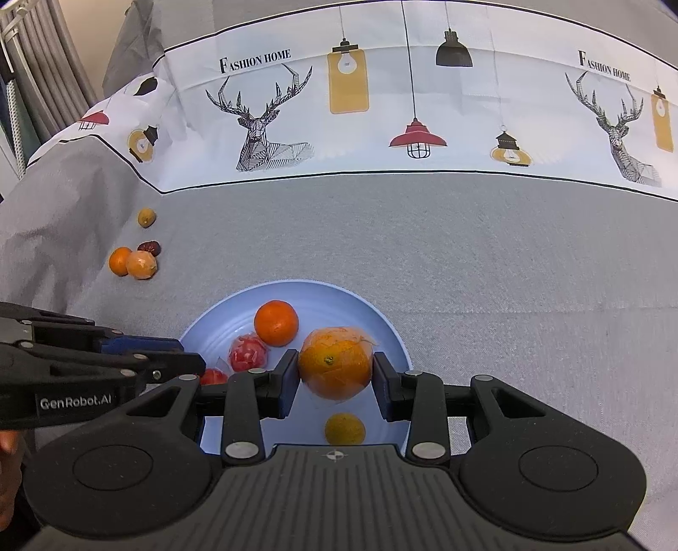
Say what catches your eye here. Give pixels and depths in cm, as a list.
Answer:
- light blue plate (382, 322): 23.4 cm
- red wrapped fruit (248, 353): 23.2 cm
- dark date (151, 247): 35.5 cm
- small yellow fruit (146, 217): 40.0 cm

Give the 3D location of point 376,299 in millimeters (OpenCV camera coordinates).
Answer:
(36, 14, 277)

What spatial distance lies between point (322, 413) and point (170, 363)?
0.376 ft

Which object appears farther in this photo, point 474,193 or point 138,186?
point 138,186

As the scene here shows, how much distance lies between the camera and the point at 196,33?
396mm

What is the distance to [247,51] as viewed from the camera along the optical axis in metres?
0.421

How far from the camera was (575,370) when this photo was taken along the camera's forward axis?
197 millimetres

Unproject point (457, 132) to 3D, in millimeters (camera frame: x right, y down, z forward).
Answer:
(179, -220, 403)

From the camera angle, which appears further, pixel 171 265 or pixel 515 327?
pixel 171 265

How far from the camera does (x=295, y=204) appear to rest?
37.9cm

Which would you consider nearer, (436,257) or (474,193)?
(436,257)

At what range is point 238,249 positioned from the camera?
0.347m

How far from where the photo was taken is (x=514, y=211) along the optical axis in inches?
12.42

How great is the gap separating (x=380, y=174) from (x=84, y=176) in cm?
42.6

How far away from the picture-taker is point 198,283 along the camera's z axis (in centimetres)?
32.3

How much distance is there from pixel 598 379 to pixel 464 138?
1.182ft

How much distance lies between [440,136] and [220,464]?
46.6 cm

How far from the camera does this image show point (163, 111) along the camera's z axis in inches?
18.22
